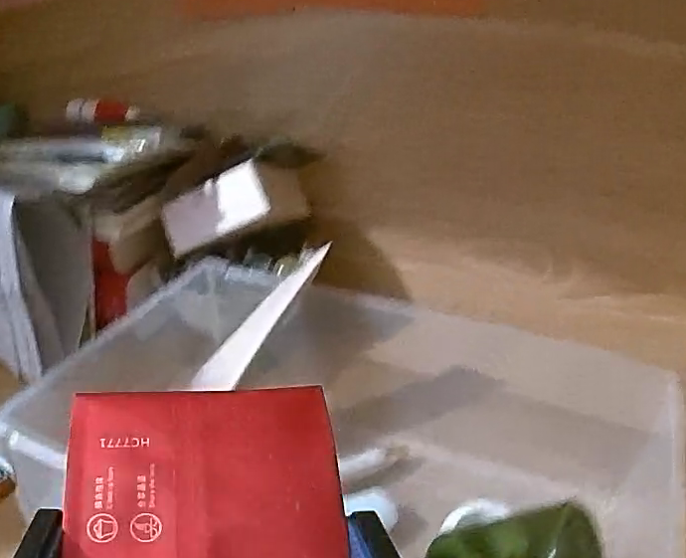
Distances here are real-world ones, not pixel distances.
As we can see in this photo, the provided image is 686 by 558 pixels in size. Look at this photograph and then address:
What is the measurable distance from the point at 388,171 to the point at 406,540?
0.768 feet

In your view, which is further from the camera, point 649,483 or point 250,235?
point 250,235

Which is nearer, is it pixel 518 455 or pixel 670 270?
pixel 518 455

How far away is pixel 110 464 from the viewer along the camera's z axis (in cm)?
10.7

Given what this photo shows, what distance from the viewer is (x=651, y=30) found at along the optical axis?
303 millimetres

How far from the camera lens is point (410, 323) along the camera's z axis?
0.981 feet

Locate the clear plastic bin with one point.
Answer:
(661, 471)

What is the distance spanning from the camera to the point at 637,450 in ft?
0.890

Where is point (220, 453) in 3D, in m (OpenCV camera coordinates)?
(-0.023, 0.033, 0.112)

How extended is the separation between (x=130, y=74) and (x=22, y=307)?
0.672 feet

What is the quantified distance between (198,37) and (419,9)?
0.157 m

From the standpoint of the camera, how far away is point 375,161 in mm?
401

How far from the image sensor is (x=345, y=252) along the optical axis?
0.434 metres

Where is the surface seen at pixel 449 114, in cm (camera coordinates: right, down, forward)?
(6.9, -10.2, 37.1)

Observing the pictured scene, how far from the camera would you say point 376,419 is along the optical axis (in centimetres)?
33.3

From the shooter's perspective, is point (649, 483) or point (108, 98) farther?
point (108, 98)

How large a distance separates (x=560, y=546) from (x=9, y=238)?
0.313 metres

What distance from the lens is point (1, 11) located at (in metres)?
0.441
